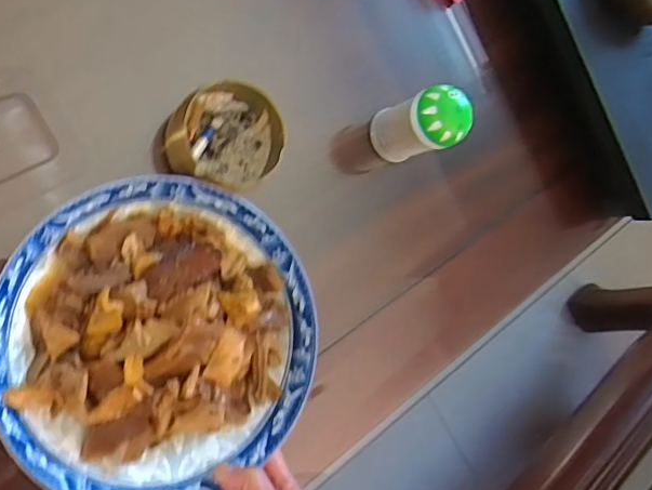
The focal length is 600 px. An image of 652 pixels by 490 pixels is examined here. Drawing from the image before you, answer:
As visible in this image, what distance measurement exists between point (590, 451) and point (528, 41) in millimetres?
654

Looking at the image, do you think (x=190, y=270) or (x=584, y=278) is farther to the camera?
(x=584, y=278)

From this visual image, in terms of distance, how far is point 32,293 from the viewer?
36.9 cm

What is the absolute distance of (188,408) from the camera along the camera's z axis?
1.320ft

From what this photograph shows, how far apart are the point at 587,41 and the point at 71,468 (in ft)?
1.916

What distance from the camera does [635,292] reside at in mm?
1292

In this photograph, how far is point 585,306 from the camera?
1356 mm

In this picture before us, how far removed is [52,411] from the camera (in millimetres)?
374

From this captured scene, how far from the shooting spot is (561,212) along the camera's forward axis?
67.7 cm

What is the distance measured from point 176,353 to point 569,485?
0.753m

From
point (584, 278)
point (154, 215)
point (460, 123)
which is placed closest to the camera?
point (154, 215)

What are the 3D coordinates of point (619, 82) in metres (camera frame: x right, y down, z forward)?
(0.299, -0.166, 0.619)

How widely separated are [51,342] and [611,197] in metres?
0.546

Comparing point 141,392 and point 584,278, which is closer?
point 141,392

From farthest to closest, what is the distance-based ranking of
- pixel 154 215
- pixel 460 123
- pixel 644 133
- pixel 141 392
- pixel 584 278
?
pixel 584 278
pixel 644 133
pixel 460 123
pixel 154 215
pixel 141 392

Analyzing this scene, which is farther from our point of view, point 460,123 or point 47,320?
point 460,123

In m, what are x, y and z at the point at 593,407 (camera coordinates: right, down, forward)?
(0.439, 0.267, 1.008)

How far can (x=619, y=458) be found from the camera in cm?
90.8

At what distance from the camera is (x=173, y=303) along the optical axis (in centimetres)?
38.5

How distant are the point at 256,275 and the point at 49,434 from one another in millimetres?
168

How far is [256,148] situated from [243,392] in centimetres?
18.4

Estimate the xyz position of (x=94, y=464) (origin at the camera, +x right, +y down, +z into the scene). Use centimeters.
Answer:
(-14.6, 13.9, 37.9)

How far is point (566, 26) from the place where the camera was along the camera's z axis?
0.590m
